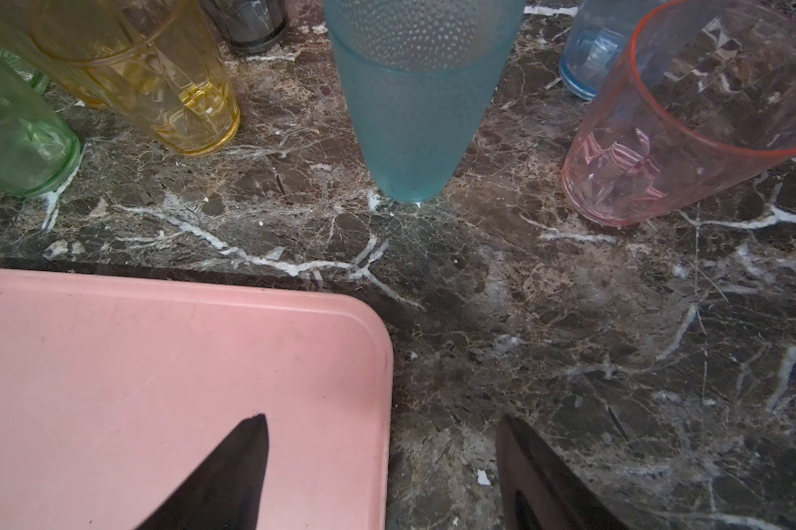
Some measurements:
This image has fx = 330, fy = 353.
I need to know whether the salmon-pink tray at (119, 376) is less than 0.4 m from the hand's fingertips. Yes
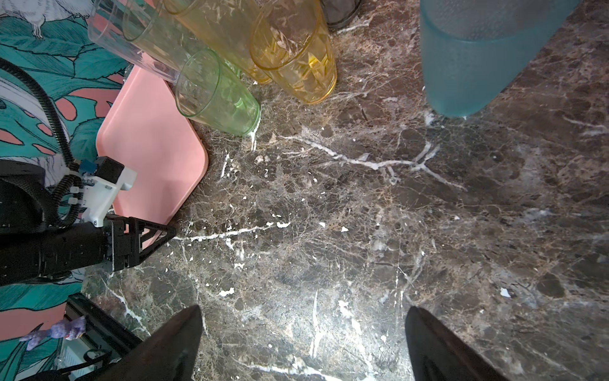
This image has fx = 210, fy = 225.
I need to know whether the frosted teal tumbler at (477, 59) is less than 0.1 m from the hand's fingertips. No
